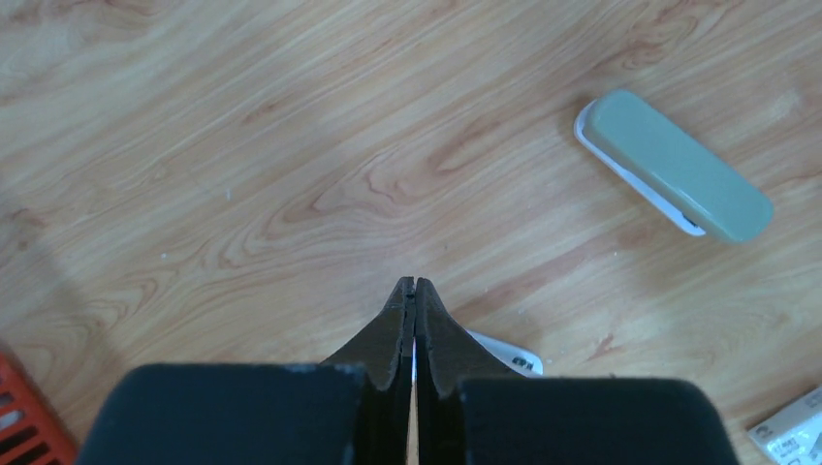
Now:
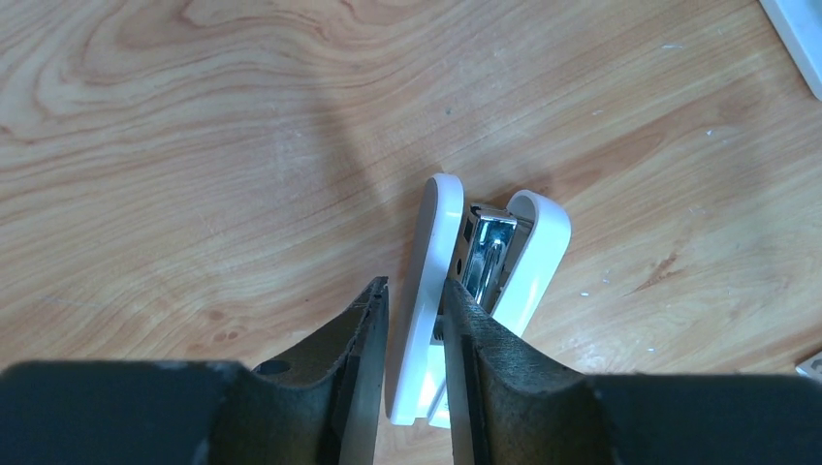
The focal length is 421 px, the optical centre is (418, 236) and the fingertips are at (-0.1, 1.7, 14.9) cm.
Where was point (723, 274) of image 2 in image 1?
[655, 350]
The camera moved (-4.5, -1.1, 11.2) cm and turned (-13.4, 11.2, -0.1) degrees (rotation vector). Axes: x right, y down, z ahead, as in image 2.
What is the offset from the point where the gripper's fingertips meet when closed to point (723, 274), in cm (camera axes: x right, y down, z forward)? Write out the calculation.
Match in image 1: (655, 350)
Lens distortion: small
Corrected for the turn = (655, 350) rotated by (13.4, -11.2, 0.1) degrees = (550, 244)
Parallax in x = 550 - 723 = -173 px
Pixels from centre = 550 - 418 = 132 px
Depth = (focal length * move right - pixels from centre * move ahead) / parallax = (421 * (-4.5) - 132 * 11.2) / (-173) = (-1894.5 - 1478.4) / (-173) = -3372.9 / (-173) = 19.5 cm
Right of the camera ~ 14.3 cm
Down from the camera ~ 1.8 cm
Offset = (right, down, depth) - fingertips = (14.3, 1.8, 19.5) - (-0.1, 1.7, 14.9) = (14.4, 0.1, 4.6) cm
Between the fingers? no
